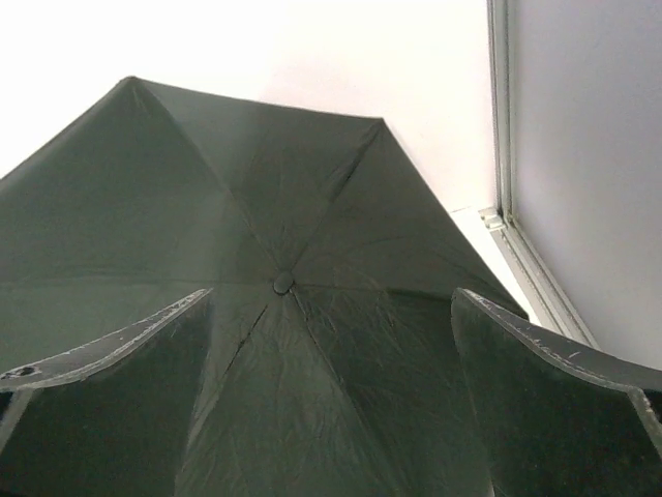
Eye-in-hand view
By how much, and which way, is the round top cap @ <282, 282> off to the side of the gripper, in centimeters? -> 4.6 to the left
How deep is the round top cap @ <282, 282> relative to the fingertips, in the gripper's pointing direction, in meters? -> 0.126
